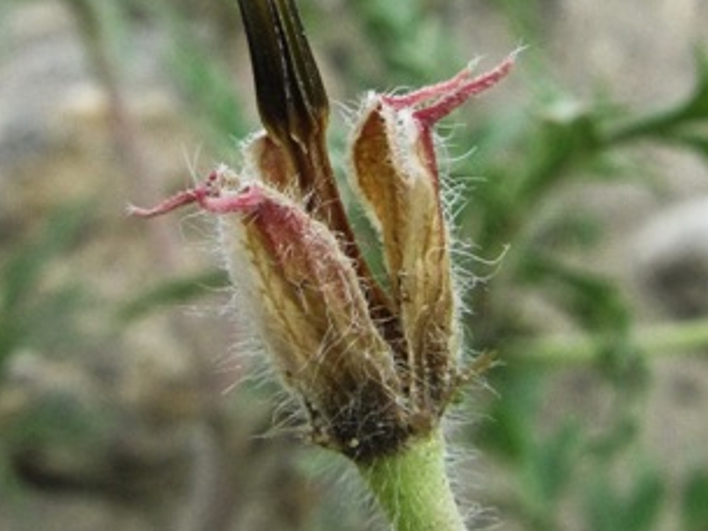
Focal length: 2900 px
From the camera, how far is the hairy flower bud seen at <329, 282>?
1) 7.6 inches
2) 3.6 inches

2

